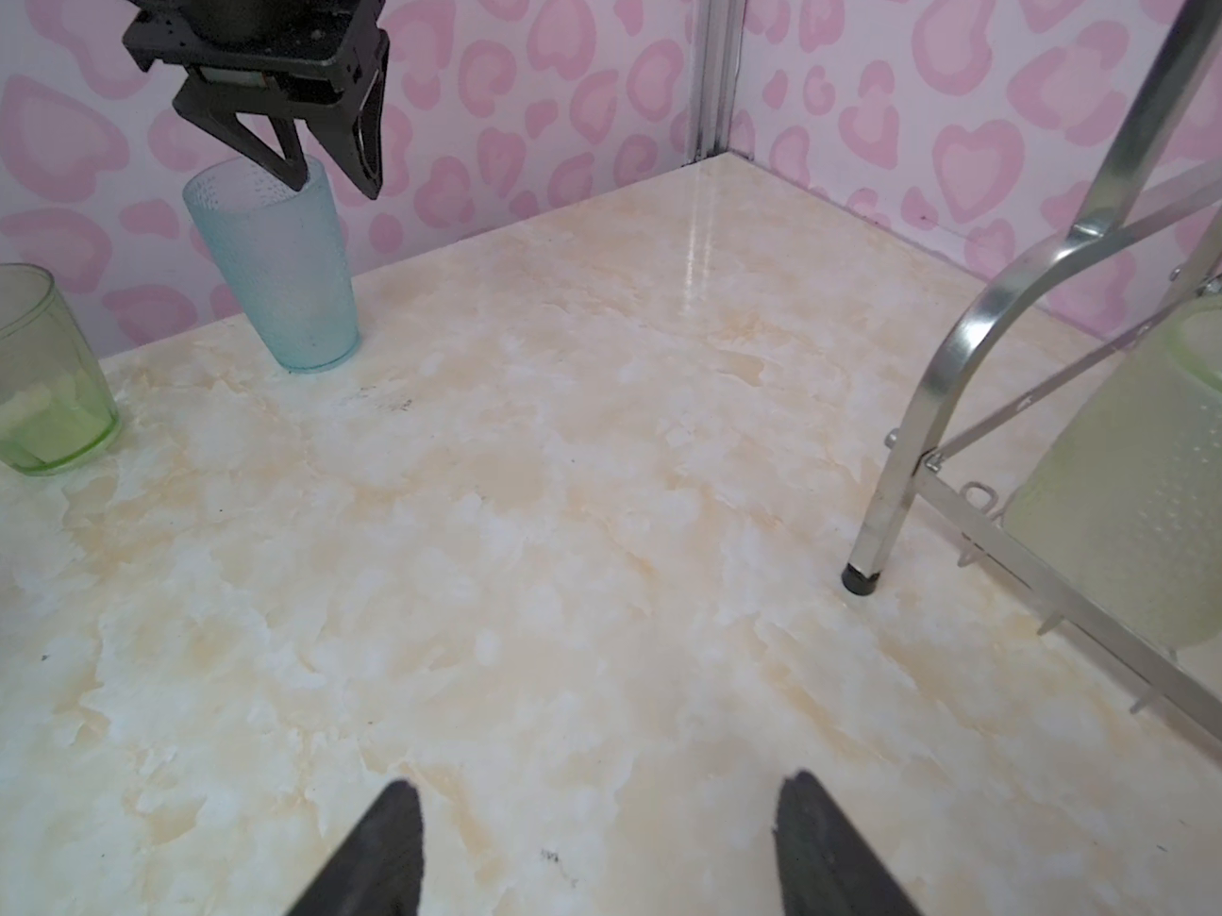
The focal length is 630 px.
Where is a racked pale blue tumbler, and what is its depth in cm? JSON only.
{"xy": [274, 239], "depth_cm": 36.2}
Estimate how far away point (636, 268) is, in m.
0.515
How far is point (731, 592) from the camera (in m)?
0.311
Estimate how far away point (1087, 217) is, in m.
0.232
